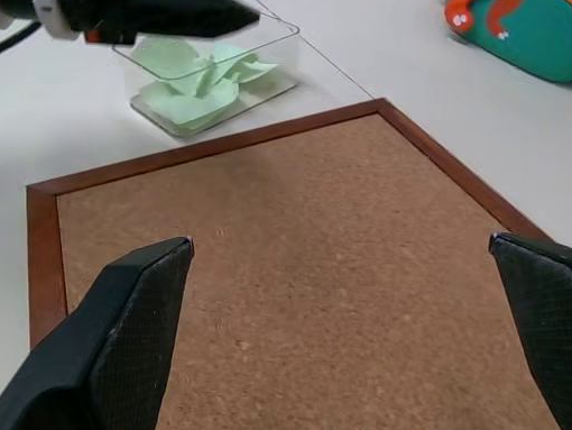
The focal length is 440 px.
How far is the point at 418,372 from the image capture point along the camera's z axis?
20.8cm

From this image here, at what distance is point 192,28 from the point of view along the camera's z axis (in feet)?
0.847

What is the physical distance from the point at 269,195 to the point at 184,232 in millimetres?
62

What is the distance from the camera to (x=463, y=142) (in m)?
0.360

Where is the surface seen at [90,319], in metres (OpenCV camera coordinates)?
(-0.029, 0.016, 0.066)

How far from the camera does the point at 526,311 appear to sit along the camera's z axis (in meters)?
0.087

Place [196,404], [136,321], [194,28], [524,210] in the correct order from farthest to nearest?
[524,210] → [194,28] → [196,404] → [136,321]

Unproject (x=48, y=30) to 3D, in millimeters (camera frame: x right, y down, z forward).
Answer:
(-135, -105, 249)

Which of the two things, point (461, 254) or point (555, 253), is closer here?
point (555, 253)

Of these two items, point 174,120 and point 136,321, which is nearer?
point 136,321

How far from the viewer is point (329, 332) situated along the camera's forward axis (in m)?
0.223

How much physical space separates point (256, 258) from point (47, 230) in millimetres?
132

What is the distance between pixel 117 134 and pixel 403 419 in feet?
0.984

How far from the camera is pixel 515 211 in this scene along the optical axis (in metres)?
0.285

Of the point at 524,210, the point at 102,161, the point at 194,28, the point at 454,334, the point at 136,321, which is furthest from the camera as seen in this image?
the point at 102,161

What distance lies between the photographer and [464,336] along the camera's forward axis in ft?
0.724

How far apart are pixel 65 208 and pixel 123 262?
0.784 ft

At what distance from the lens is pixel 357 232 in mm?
273

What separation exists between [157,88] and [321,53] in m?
0.186

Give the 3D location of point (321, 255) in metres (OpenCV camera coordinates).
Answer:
(0.021, 0.024, 0.260)

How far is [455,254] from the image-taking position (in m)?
0.260

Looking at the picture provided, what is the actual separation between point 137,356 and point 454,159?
303mm

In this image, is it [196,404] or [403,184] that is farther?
[403,184]
